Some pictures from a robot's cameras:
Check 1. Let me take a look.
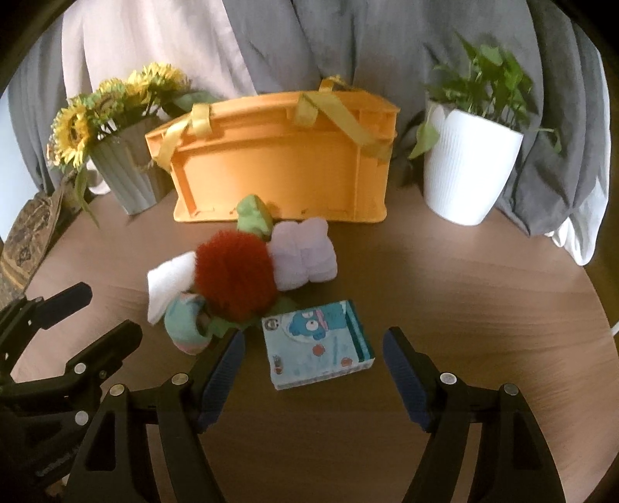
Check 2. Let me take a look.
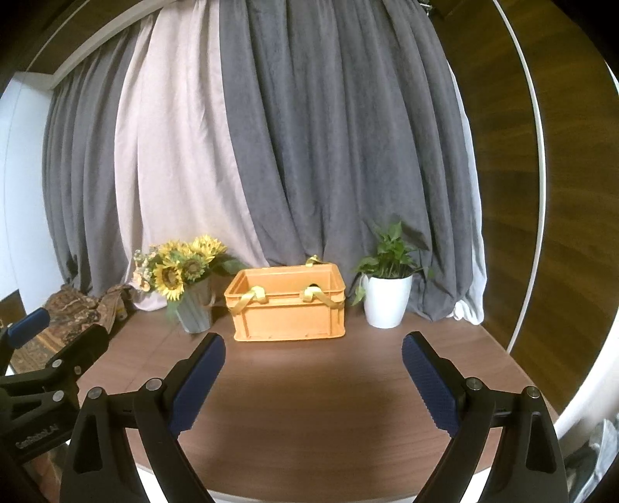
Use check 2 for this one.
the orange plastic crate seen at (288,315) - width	28.5 centimetres
